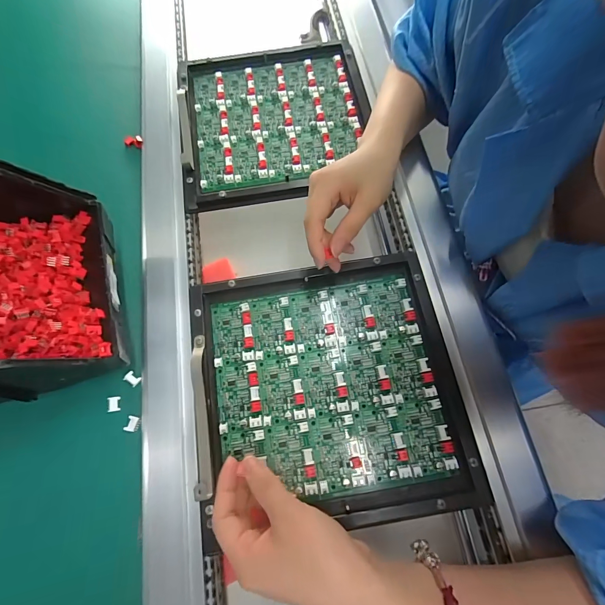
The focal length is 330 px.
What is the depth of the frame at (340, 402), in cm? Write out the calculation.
Endpoints: (197, 448), (463, 400)
Physical size ≈ 25.0 cm
Apparent size = √((463 - 197)² + (448 - 400)²) = 270 px
Depth = focal length · physical size / apparent size = 330 · 25.0 / 270 = 30.6 cm
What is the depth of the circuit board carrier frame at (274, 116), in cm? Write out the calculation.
Endpoints: (179, 113), (370, 113)
Physical size ≈ 24.7 cm
Apparent size = 370 - 179 = 191 px
Depth = focal length · physical size / apparent size = 330 · 24.7 / 191 = 42.7 cm
